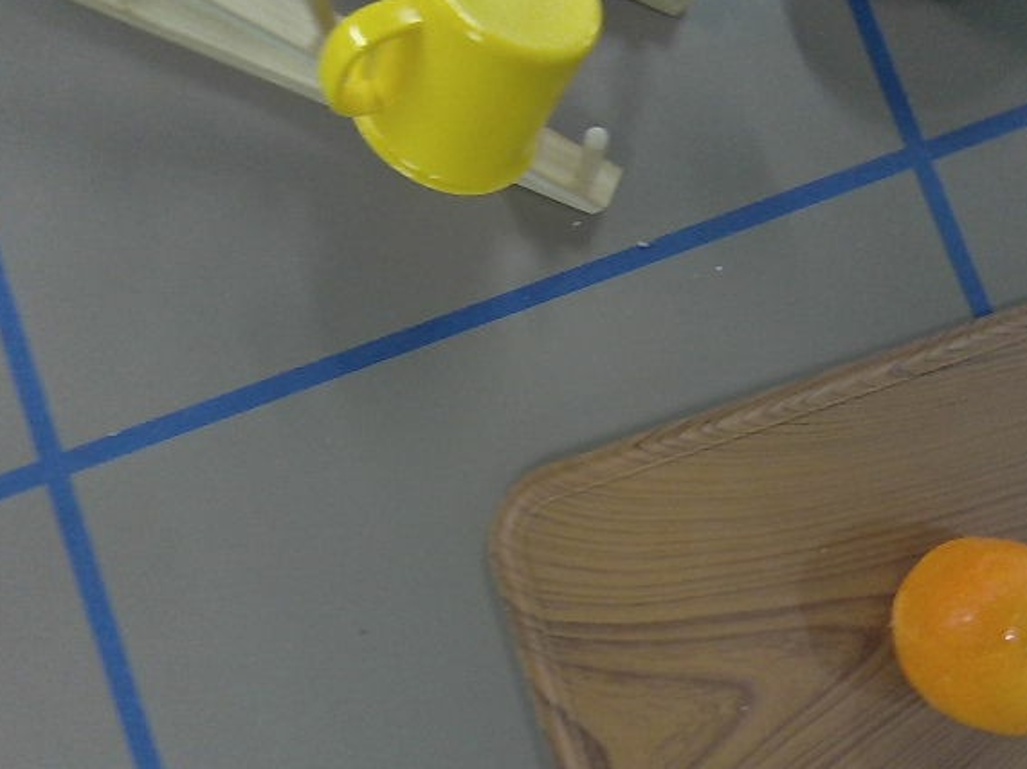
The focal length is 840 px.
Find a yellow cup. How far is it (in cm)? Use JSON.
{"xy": [449, 71], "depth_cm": 26.6}
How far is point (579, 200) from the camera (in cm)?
35.6
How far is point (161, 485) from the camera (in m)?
0.344
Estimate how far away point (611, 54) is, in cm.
37.6
